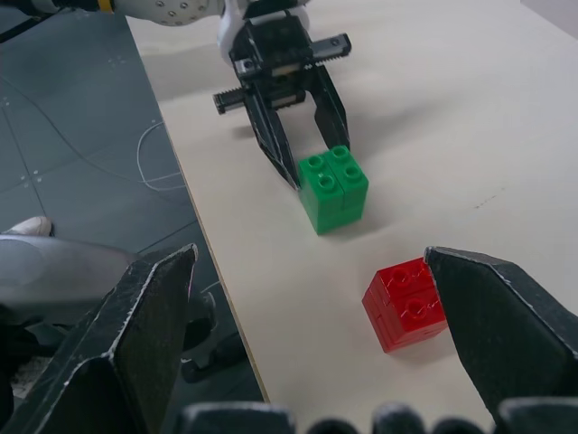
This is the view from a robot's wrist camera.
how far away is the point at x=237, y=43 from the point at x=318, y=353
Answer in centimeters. 19.3 cm.
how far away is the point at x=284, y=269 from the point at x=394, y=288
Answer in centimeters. 6.6 cm.
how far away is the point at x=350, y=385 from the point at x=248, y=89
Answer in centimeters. 18.1 cm.
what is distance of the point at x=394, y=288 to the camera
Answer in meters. 0.164 m.
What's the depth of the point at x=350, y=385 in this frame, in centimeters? 17.3 cm.
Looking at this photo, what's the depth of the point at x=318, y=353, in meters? 0.181 m.
